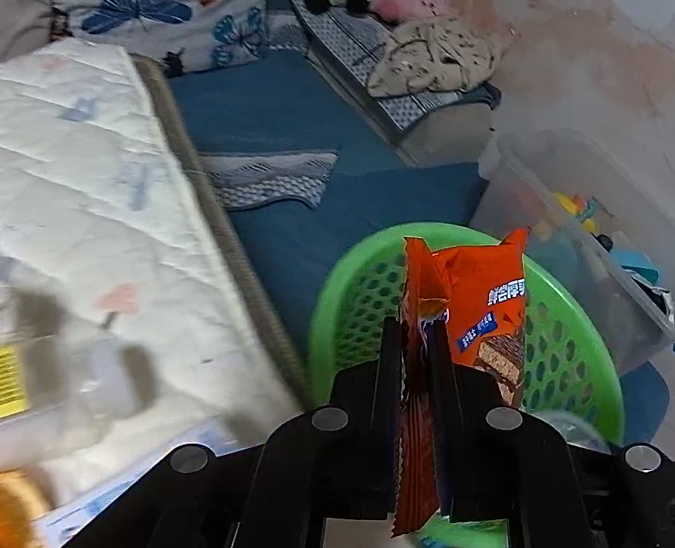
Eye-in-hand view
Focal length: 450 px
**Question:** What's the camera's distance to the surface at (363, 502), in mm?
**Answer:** 68 mm

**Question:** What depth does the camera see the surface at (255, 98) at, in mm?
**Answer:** 1008 mm

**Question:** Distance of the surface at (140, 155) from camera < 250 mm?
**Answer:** no

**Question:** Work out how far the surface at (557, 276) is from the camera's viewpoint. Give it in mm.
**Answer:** 631 mm

